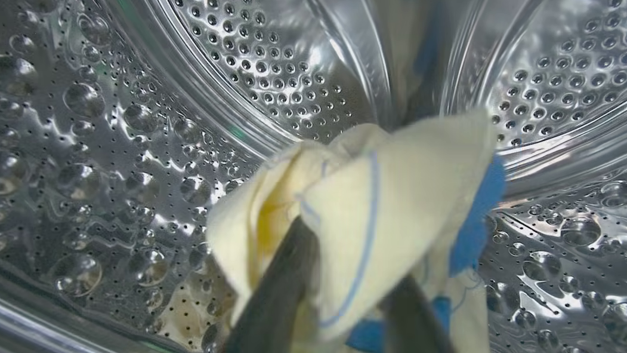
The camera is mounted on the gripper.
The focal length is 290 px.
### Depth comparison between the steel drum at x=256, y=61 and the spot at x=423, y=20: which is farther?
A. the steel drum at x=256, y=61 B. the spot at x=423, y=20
A

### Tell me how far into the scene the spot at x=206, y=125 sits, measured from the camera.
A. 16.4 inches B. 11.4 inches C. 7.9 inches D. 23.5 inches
B

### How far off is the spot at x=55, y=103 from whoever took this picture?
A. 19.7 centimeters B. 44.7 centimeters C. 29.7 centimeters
A

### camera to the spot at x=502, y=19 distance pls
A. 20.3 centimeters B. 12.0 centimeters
A

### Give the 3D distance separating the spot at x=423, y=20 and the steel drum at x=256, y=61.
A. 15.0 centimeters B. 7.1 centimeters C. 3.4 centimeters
A

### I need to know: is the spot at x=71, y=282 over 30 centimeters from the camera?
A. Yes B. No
B

